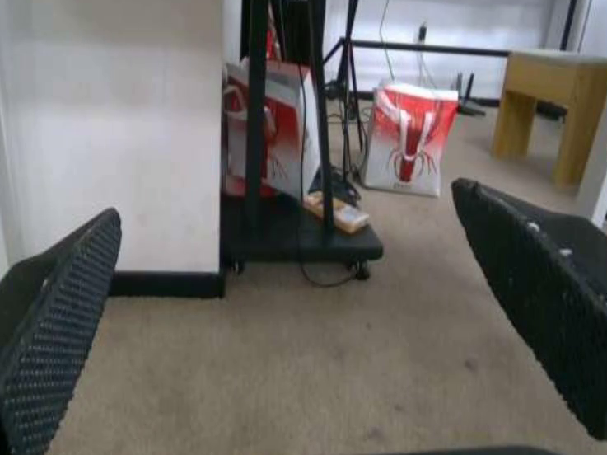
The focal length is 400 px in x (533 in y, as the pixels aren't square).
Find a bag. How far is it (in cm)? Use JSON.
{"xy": [413, 115], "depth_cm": 145.2}
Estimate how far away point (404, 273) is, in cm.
108.1
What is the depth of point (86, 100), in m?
0.804
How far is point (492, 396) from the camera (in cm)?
75.1
